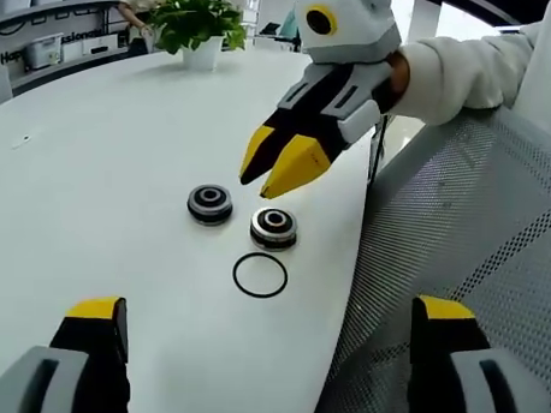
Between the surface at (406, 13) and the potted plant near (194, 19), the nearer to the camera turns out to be the potted plant near (194, 19).
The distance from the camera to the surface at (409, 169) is 12in.
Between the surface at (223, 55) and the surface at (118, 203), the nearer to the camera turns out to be the surface at (118, 203).
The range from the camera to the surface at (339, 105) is 6in.
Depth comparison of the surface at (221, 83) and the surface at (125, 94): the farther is the surface at (221, 83).
